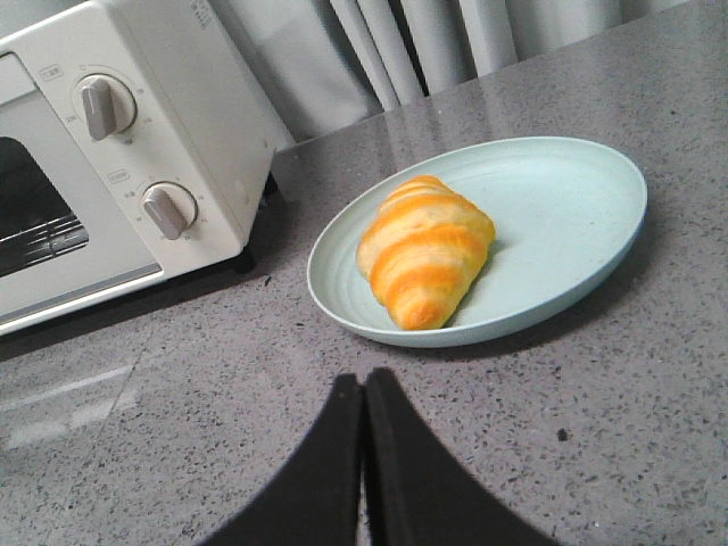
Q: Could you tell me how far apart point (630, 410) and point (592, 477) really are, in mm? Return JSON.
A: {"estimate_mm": 33}
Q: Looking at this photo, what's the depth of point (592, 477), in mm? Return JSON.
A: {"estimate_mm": 201}
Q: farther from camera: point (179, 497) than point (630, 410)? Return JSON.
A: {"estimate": true}
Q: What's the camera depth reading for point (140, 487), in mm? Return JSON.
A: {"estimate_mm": 281}
